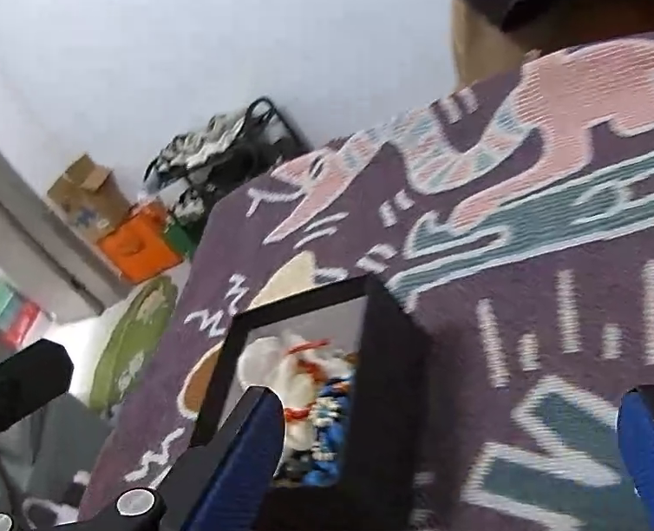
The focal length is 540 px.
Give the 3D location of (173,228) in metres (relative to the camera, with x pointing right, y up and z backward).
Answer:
(-0.695, 0.159, -2.339)

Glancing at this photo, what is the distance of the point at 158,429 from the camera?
0.400m

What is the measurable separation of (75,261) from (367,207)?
8.792 feet

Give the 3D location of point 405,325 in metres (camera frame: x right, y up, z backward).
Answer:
(0.041, -0.032, -0.279)

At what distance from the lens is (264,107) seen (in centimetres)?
195.1

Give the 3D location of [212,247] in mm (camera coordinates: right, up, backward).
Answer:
(-121, 18, -550)

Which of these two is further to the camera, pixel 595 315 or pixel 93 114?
pixel 93 114

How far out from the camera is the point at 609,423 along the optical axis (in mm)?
200

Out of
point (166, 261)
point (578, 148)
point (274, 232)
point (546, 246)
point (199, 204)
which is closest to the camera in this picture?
point (546, 246)

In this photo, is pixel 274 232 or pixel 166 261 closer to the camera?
pixel 274 232

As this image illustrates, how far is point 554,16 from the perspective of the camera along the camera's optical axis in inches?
19.96

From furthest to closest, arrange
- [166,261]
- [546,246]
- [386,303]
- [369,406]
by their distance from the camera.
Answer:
[166,261]
[546,246]
[386,303]
[369,406]

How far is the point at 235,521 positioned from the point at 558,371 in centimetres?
19.2

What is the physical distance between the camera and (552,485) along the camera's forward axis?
19.8 cm

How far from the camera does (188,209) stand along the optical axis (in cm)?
219.6

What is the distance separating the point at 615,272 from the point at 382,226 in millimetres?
194

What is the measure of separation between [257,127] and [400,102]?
0.524 metres

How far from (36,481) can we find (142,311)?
1304mm

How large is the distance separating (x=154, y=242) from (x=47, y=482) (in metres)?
1.435

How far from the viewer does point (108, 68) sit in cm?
202.0

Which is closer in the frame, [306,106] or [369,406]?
[369,406]

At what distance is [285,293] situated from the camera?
16.65 inches

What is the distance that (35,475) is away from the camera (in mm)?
1300
